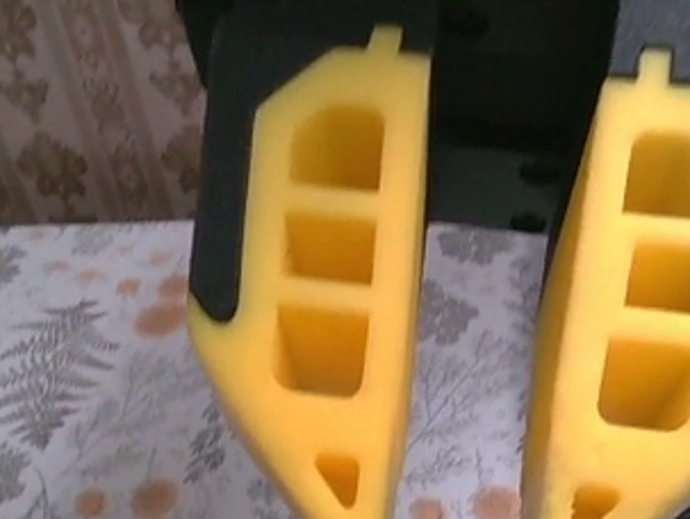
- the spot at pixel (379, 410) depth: 3.9 in
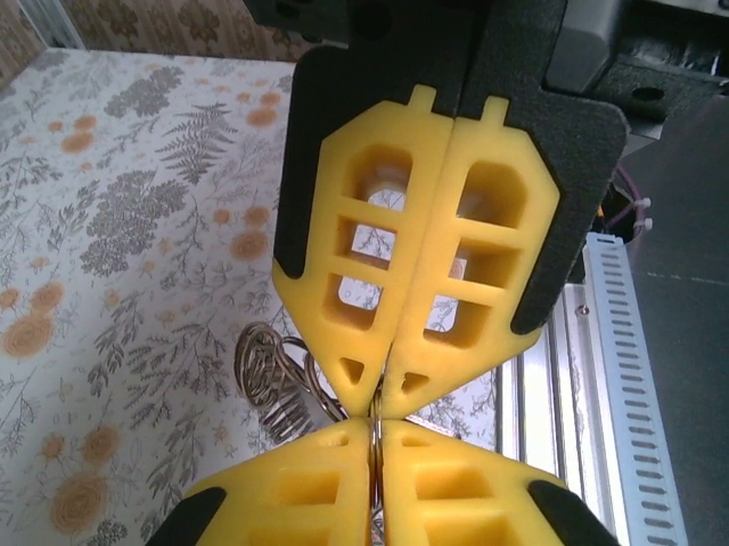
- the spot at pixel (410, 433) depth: 3.2 in
